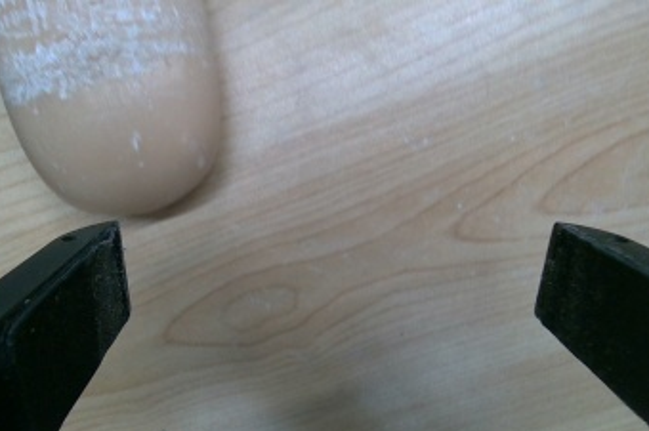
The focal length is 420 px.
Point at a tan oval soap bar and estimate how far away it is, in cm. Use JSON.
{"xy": [104, 61], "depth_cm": 10.0}
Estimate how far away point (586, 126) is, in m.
0.13
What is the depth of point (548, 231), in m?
0.13
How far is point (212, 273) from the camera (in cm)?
13.2
